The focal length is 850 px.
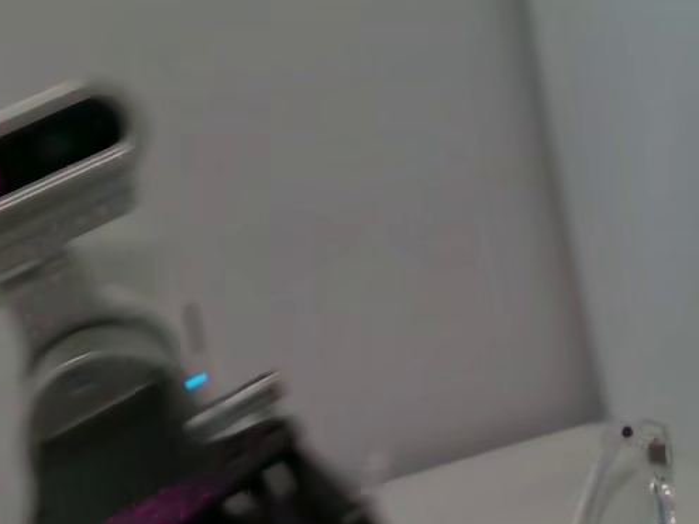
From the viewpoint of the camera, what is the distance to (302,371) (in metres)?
0.762

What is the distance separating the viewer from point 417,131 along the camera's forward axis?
763 millimetres

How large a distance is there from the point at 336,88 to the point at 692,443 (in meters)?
0.424

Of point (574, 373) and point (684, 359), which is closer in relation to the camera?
point (684, 359)

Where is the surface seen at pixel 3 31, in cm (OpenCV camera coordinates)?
(-26.5, -17.6, 67.4)

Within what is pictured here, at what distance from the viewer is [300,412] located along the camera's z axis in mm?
767

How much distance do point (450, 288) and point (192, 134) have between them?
0.268 m

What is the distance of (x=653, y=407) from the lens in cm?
74.5

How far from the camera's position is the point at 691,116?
0.596m

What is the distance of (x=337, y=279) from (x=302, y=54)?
7.70 inches

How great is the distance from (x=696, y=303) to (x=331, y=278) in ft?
0.992

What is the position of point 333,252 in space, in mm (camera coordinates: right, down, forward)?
(-14, -8, 757)

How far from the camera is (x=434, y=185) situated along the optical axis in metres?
0.772

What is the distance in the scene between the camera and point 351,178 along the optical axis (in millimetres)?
753

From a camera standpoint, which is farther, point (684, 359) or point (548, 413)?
point (548, 413)

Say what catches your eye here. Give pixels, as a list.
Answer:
- glasses [646,519]

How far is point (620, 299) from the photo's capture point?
0.749 meters
